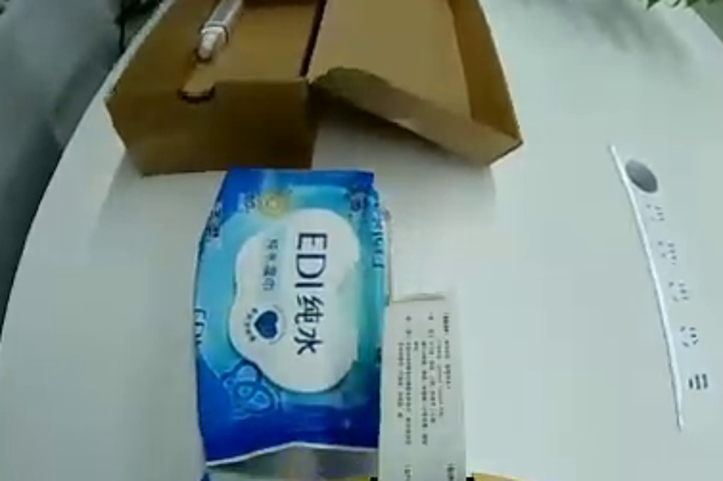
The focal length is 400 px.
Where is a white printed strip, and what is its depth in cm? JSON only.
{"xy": [422, 424], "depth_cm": 12.3}
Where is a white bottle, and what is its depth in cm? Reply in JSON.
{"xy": [213, 27], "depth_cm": 31.2}
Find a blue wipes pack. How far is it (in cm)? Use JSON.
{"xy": [286, 319], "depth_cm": 21.6}
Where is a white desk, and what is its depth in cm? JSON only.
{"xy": [574, 347], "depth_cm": 27.5}
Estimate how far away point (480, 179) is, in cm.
31.8
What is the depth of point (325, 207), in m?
0.24
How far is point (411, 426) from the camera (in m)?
0.12
